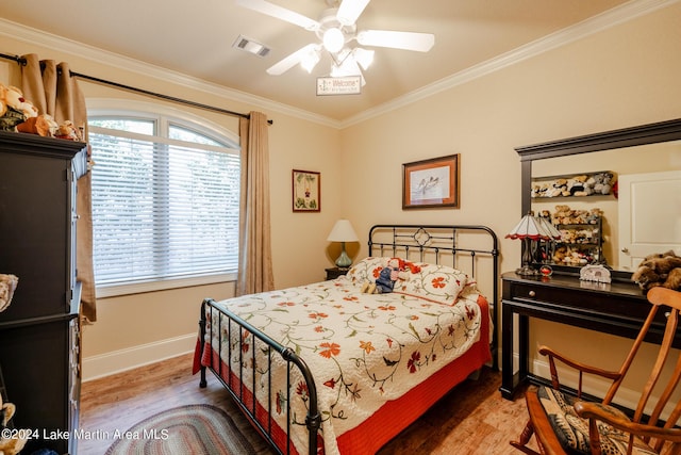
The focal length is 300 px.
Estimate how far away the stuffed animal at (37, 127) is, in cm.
121.5
